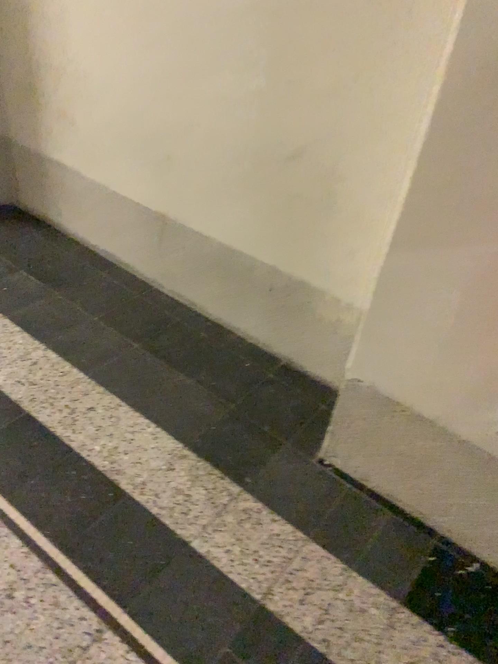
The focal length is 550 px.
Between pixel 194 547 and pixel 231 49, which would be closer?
pixel 194 547

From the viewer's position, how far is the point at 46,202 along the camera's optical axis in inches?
90.7

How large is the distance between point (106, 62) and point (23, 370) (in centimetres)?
101

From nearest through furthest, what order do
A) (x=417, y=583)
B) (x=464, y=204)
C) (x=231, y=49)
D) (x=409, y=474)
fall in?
(x=464, y=204) < (x=417, y=583) < (x=409, y=474) < (x=231, y=49)

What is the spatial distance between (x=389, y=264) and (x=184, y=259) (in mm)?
932

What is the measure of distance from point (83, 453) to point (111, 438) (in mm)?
85

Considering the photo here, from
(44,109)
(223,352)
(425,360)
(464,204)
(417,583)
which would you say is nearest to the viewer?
(464,204)

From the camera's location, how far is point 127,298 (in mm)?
2002

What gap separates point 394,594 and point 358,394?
1.48 ft

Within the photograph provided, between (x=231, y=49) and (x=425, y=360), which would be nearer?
(x=425, y=360)

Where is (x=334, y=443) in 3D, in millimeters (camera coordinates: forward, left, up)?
(1480, -232, -319)

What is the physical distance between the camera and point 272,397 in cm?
169

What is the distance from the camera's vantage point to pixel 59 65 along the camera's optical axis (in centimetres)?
190

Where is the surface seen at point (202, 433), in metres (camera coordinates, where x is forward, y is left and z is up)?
(1.54, 0.13, -0.30)

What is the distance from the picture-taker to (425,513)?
1.38 meters

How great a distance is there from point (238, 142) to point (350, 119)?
36cm

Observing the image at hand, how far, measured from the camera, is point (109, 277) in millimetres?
2094

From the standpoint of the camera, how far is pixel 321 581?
1.23 metres

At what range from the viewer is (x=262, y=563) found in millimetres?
1254

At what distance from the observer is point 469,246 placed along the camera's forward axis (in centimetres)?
102

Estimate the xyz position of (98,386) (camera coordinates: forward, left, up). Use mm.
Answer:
(1634, 443, -183)

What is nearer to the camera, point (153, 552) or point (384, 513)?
point (153, 552)

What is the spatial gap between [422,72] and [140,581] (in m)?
1.25
